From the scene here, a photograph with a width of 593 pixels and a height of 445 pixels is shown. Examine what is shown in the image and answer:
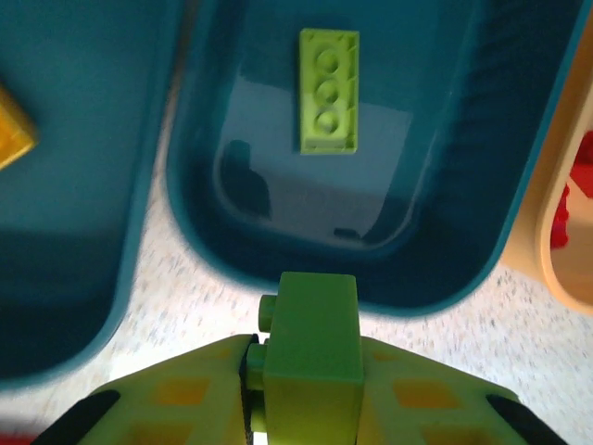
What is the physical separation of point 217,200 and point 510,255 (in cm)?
18.0

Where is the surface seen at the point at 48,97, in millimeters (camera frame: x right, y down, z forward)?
(-125, -62, 179)

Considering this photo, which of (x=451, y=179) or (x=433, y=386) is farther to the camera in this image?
(x=451, y=179)

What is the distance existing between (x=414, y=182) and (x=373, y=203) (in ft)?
0.100

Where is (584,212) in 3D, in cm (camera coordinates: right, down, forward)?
(21.2, -0.7, 26.3)

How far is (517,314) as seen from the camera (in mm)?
271

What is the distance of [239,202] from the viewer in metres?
0.208

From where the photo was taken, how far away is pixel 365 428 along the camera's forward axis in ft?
0.206

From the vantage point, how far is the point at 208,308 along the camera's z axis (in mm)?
219

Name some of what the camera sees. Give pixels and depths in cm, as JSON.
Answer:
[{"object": "square green brick", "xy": [310, 357], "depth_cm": 7.1}]

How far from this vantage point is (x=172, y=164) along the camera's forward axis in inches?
5.45

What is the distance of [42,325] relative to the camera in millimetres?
173

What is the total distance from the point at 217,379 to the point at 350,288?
0.037m

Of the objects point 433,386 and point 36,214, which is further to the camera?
point 36,214

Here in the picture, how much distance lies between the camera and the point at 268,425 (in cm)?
7.4

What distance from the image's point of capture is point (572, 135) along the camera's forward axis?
176mm

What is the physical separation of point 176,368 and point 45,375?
11.1 centimetres

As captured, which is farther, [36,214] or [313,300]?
[36,214]
